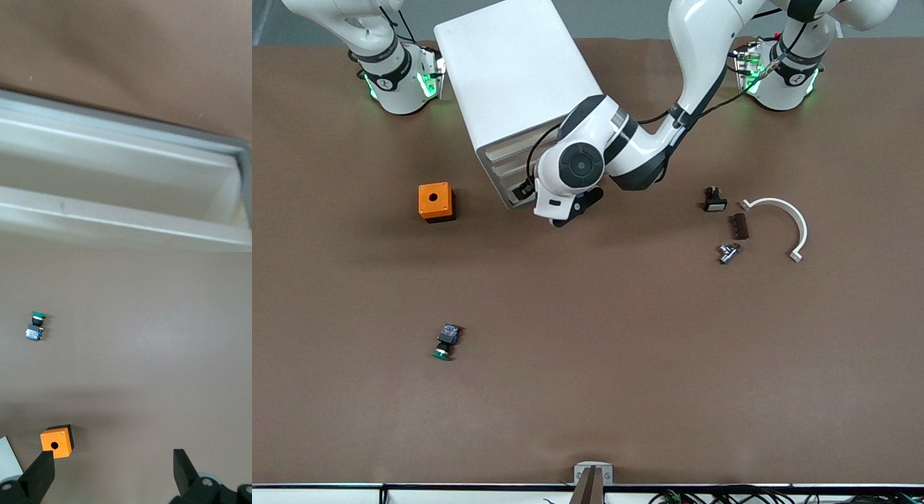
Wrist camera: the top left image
- extra depth of pixel (249,143) over pixel (174,249) (cm): 6
- camera-to-pixel (9,230) distance (cm): 22
- which farther pixel (233,242) vs pixel (201,165): pixel (201,165)
- pixel (166,68) camera distance (cm): 25
- depth of pixel (216,33) (cm): 23
- point-to-point distance pixel (201,165)–pixel (166,68) (cm): 8
